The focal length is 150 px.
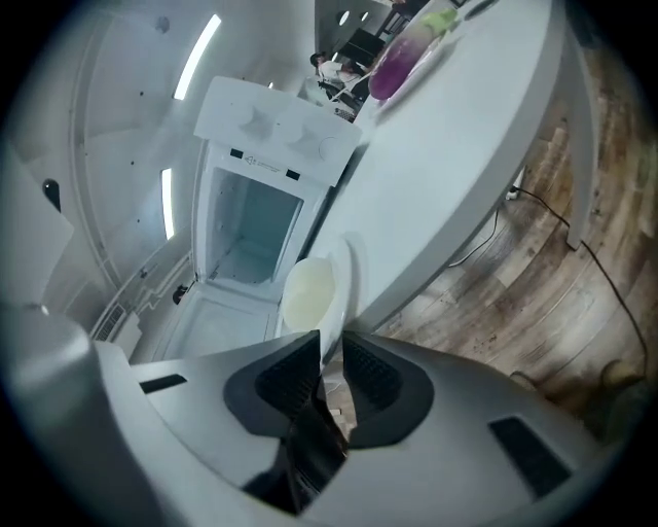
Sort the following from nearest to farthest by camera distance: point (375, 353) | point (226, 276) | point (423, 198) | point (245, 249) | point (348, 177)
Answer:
point (375, 353), point (423, 198), point (348, 177), point (226, 276), point (245, 249)

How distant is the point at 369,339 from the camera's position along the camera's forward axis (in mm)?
91

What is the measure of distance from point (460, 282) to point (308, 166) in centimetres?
82.9

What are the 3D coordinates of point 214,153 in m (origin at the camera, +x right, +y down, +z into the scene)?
(-0.195, -0.173, 0.196)

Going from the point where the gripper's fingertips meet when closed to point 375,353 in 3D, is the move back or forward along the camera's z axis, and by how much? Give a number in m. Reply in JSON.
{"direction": "back", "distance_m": 0.033}

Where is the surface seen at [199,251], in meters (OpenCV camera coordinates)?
(-0.297, -0.011, 0.292)

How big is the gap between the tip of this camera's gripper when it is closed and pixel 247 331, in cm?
30.5

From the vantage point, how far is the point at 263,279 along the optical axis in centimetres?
45.3

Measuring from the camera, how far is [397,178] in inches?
4.79

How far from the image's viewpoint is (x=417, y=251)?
0.073m

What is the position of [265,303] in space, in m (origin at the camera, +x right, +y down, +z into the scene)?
(-0.172, 0.123, 0.384)

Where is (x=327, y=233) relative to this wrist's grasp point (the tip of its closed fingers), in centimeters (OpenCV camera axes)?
(0.2, -9.1, 14.2)

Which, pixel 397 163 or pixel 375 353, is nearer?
pixel 375 353

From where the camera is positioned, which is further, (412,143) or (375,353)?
(412,143)

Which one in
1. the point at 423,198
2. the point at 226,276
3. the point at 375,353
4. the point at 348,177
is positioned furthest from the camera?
the point at 226,276

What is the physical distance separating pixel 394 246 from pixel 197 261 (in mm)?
415

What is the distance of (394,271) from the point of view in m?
0.103

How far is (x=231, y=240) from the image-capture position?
18.68 inches

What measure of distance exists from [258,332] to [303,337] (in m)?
0.301

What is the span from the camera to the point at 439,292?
71.0 centimetres

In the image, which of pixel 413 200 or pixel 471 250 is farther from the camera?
pixel 471 250

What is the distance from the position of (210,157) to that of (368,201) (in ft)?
0.893

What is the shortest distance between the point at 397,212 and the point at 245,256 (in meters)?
0.512

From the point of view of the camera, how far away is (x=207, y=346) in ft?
0.805

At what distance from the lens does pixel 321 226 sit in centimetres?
30.2

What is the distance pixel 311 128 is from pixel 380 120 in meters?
0.107

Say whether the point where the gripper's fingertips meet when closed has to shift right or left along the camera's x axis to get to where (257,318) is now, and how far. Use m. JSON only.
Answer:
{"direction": "left", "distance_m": 0.174}
